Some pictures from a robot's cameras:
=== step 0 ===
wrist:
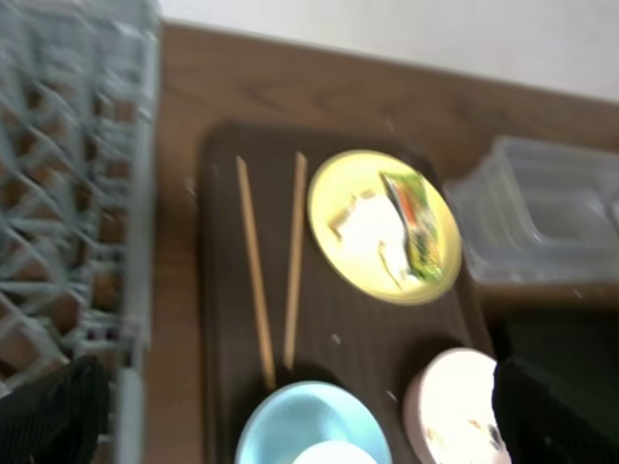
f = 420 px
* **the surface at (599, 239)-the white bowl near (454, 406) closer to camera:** The white bowl near (454, 406).
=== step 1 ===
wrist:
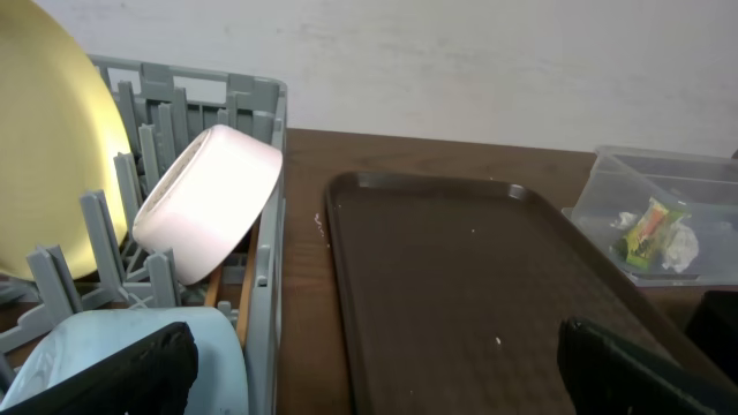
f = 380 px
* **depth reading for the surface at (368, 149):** 23 inches.
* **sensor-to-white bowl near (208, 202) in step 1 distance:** 9 inches.
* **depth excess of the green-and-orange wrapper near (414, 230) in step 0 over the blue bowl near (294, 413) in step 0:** 5 inches.
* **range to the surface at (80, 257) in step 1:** 10 inches.
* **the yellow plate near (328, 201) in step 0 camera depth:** 19 inches.
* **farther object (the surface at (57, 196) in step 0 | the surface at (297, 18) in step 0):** The surface at (297, 18) in step 0.
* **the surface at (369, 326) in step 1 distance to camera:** 12 inches.
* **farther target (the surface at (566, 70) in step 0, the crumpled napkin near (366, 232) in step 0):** The surface at (566, 70) in step 0.
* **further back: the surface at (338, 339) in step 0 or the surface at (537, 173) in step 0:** The surface at (537, 173) in step 0.
